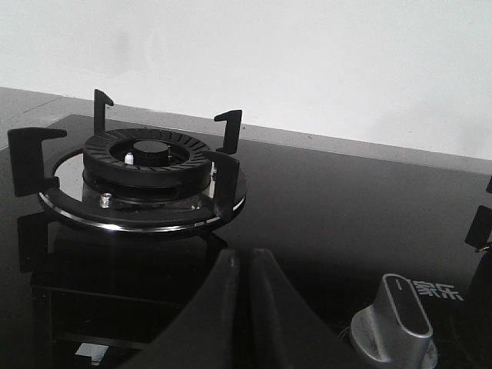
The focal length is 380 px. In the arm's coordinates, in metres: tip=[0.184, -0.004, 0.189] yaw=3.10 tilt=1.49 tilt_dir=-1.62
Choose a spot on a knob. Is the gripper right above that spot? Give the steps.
Knob: at (400, 307)
Going straight down, the gripper lands: below the picture
Gap right in the picture: about 0.080 m
Gap up in the picture: about 0.044 m
Picture right, in the arm's axes = (cos(yaw), sin(yaw)) = (cos(3.10), sin(3.10)) = (-0.999, 0.042)
Picture up, in the arm's axes = (-sin(yaw), cos(yaw)) = (-0.042, -0.999)
Move = gap right * picture right + gap up * picture up = 0.080 * (-0.999, 0.042) + 0.044 * (-0.042, -0.999) = (-0.082, -0.041) m
Goal = tip + move = (0.184, -0.004) + (-0.082, -0.041) = (0.102, -0.045) m
Length of the move = sqrt((-0.082)^2 + (-0.041)^2) = 0.092 m
Lined up (within 0.02 m)? 0.092 >= 0.02, so no
